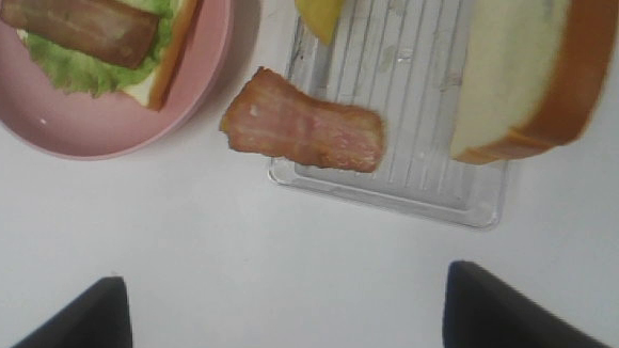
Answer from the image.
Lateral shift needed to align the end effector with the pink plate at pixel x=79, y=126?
13.8 cm left
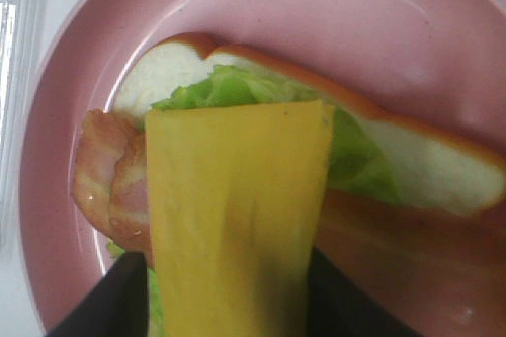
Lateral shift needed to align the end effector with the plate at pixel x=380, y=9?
5.2 cm right
